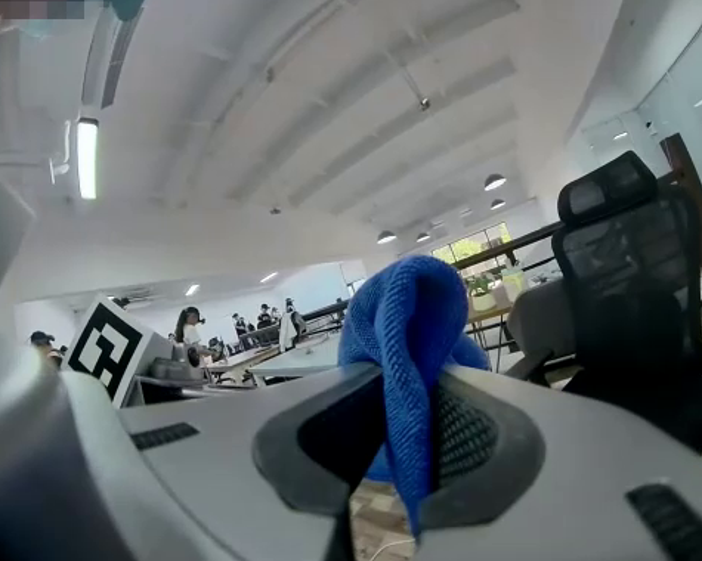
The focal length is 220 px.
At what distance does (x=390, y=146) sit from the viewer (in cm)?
393.9

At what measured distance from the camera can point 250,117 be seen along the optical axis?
2512 mm

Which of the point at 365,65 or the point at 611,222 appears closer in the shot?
the point at 611,222

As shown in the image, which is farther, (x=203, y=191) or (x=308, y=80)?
(x=203, y=191)

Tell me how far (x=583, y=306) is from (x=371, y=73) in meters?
3.39

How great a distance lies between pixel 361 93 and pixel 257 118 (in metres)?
1.45

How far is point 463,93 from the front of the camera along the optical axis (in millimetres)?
2669

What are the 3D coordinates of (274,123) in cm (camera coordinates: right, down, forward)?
(-120.0, -218.2, 277.2)

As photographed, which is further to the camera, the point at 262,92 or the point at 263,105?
the point at 263,105

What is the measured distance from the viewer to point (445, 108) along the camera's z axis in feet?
9.91

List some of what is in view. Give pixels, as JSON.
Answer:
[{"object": "chair", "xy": [640, 297]}, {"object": "cloth", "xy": [407, 350]}]

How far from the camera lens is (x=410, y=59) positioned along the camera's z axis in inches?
77.07

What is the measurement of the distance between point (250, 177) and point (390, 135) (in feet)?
8.94

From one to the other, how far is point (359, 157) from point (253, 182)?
6.924 ft

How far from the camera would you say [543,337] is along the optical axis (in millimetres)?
757

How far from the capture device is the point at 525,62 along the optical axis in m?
1.69

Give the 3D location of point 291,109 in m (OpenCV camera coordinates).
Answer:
(-0.929, -2.303, 2.627)

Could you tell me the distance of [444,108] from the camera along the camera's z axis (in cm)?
302.1
